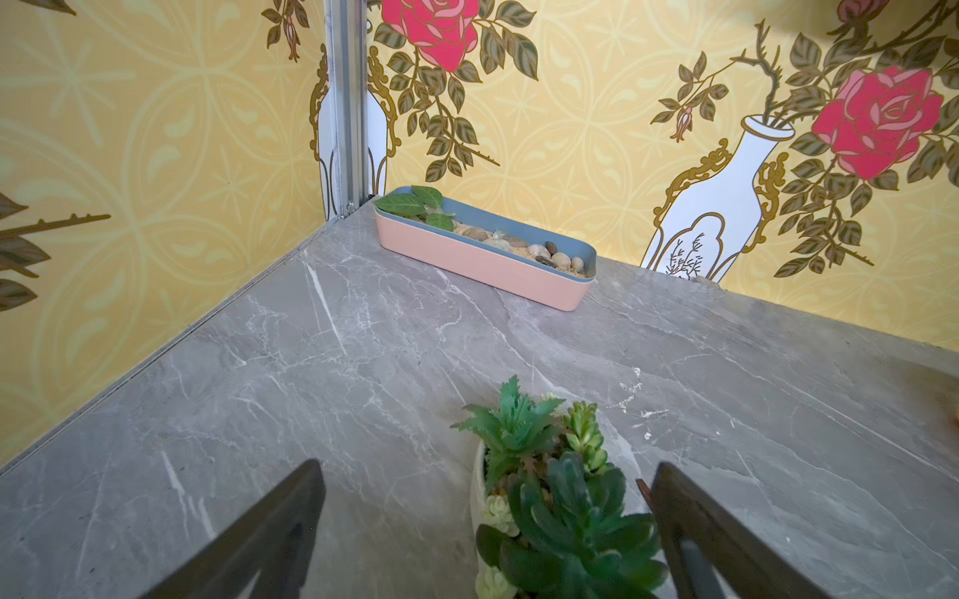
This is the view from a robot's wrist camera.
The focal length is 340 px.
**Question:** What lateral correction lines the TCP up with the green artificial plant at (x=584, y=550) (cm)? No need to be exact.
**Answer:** right by 4

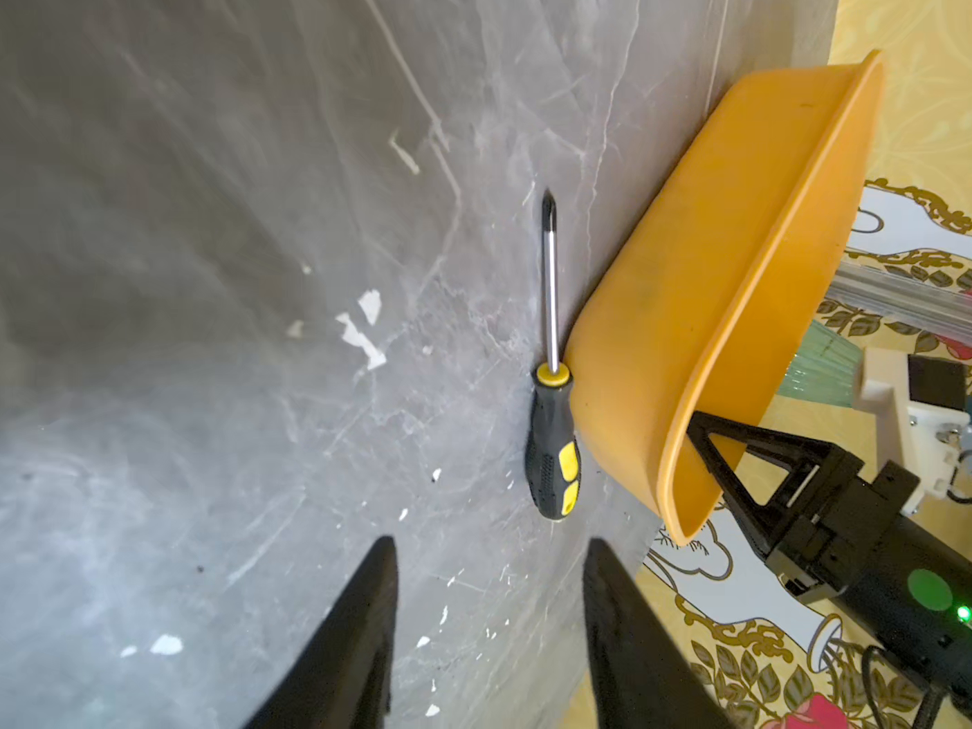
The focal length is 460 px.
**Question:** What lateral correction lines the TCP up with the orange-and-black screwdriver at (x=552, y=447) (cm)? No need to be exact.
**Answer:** right by 3

